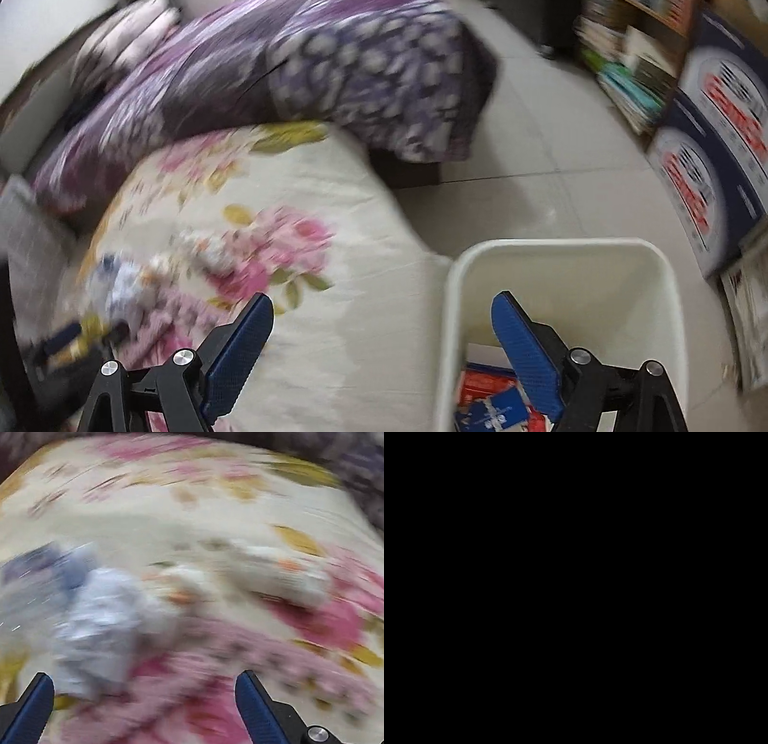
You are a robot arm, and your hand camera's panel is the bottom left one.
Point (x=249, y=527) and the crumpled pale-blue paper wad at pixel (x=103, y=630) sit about 15.9 cm from each other.
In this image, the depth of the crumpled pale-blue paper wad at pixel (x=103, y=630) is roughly 16.4 cm.
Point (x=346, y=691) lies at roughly 17.5 cm from the camera.
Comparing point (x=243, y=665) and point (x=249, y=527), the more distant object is point (x=249, y=527).
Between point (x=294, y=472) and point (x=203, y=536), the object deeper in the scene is point (x=294, y=472).
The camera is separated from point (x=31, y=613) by 21.8 cm.
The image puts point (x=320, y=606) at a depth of 21.8 cm.
